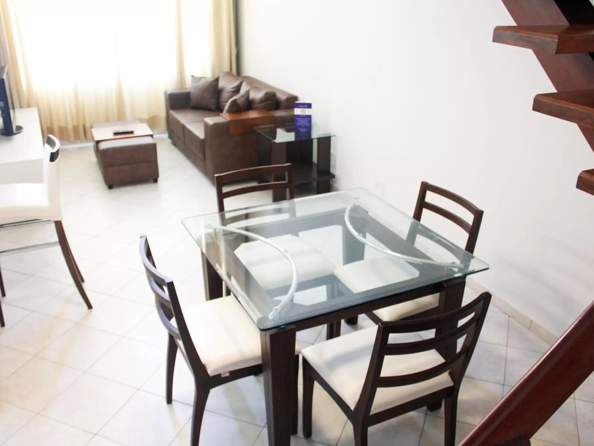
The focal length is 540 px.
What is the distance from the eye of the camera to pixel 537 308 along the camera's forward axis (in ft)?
9.70

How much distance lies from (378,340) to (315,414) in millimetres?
892

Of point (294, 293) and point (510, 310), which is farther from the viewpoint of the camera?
point (510, 310)

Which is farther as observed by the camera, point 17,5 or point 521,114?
point 17,5

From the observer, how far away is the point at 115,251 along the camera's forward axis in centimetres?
378

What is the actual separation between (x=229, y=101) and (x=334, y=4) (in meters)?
1.29

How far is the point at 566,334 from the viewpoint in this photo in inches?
32.4

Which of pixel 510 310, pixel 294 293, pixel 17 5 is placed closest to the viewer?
pixel 294 293

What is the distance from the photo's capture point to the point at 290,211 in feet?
9.31

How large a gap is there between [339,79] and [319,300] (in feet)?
8.95

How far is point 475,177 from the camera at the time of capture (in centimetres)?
320

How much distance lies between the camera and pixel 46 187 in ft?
9.46

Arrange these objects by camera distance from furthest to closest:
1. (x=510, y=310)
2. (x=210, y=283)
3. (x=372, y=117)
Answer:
(x=372, y=117) > (x=510, y=310) > (x=210, y=283)

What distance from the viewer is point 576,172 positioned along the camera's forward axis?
102 inches

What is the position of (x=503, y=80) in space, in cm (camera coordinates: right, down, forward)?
(109, -75, 287)

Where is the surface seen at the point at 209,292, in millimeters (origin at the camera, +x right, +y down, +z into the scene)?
(-417, 329, 2572)

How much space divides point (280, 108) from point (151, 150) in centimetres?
124

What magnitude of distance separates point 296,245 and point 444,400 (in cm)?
94

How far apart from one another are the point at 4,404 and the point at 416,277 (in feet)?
6.35

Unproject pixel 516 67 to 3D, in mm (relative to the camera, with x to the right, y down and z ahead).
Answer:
(1116, -792, 2776)

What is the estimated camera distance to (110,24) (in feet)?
18.8

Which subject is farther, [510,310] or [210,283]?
[510,310]

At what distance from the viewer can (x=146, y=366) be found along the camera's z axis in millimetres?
2711
